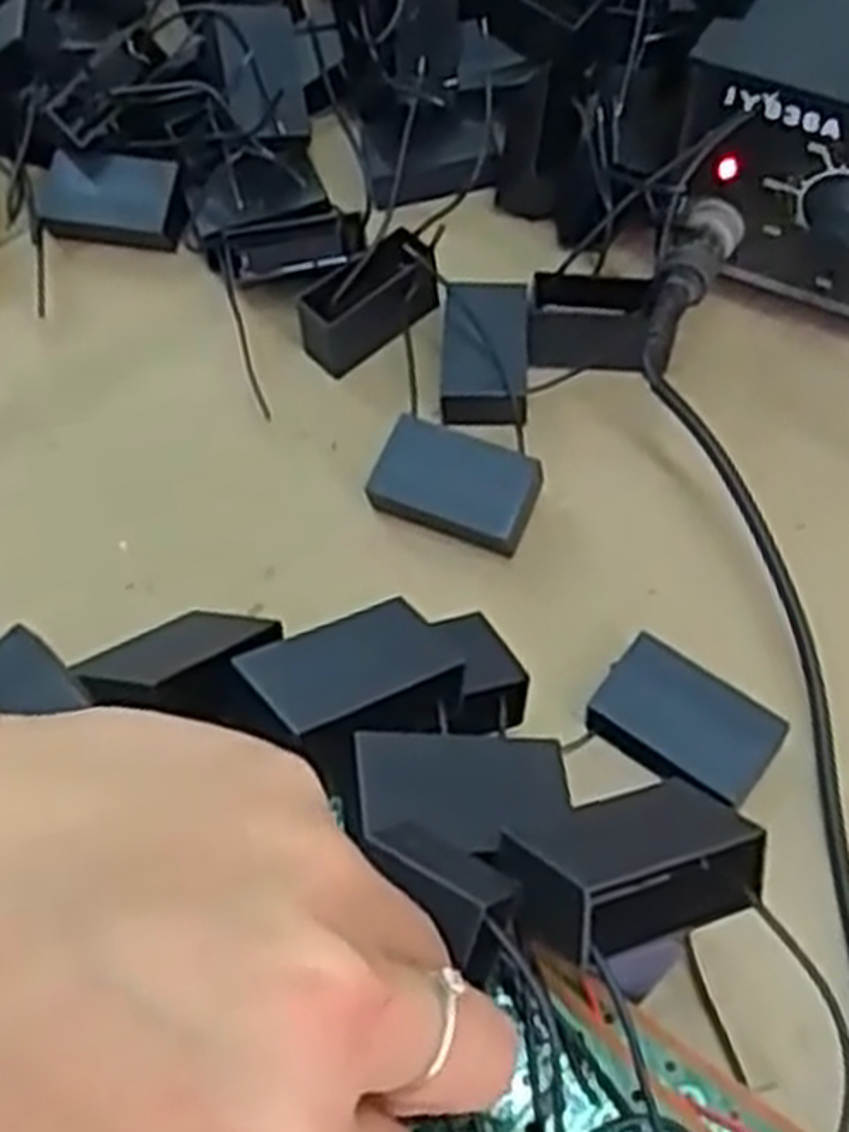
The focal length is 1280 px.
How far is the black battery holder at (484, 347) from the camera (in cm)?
42.7
